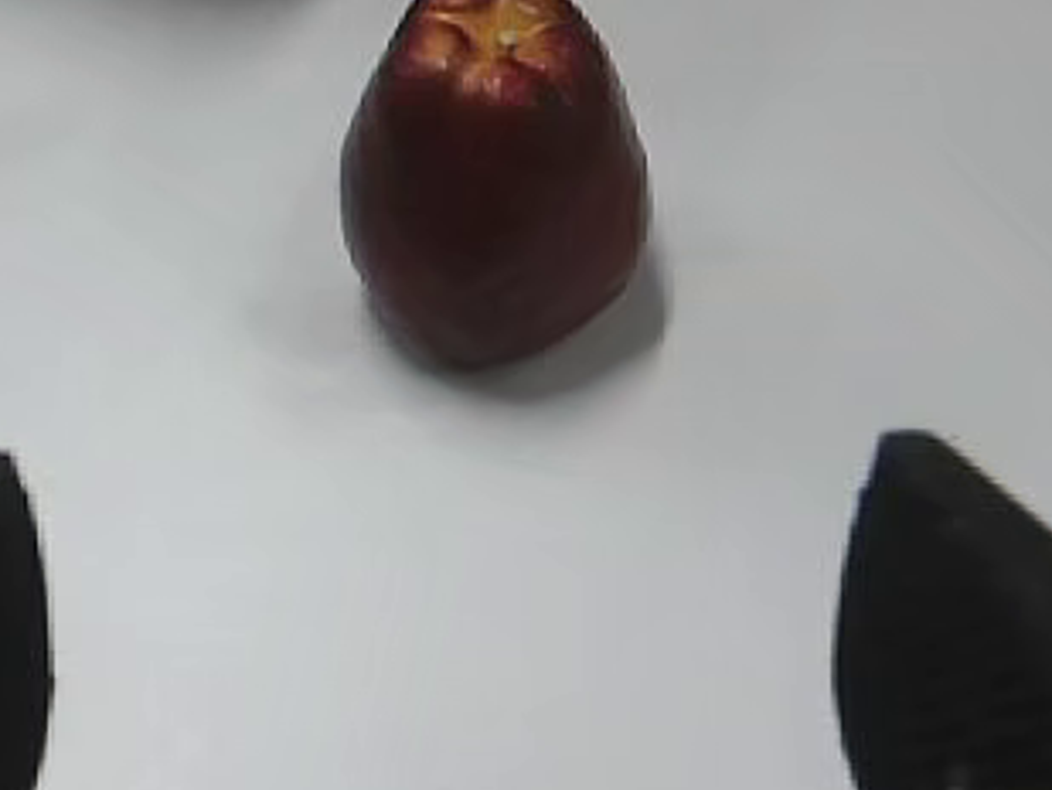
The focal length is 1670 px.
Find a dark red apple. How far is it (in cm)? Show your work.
Location: (498, 209)
Edges: (345, 213), (629, 118)
Apparent size = √((629 − 345)² + (213 − 118)²) = 299 px
Physical size ≈ 6.5 cm
Distance from the camera = focal length × physical size / apparent size = 1670 × 6.5 / 299 = 36.3 cm
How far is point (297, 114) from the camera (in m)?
0.432
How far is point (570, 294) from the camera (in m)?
0.362
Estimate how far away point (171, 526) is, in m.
0.362
